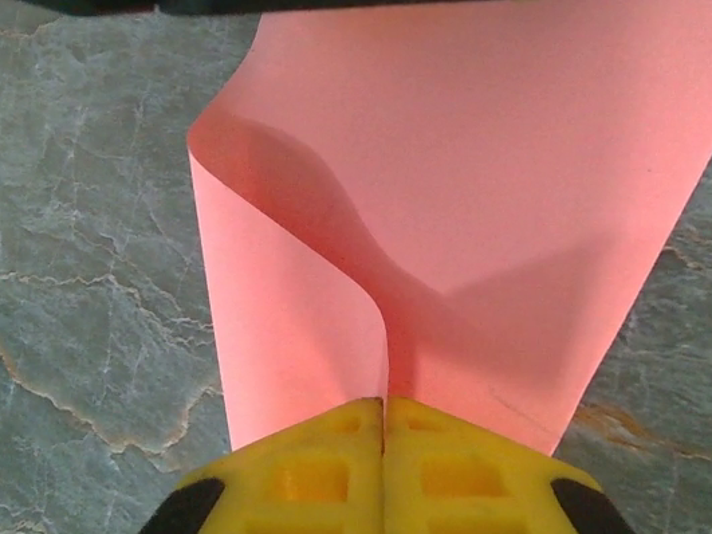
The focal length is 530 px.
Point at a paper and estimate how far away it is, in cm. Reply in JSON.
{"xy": [444, 189], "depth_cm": 9.7}
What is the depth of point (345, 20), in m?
0.107
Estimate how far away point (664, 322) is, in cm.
8.9
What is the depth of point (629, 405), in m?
0.090
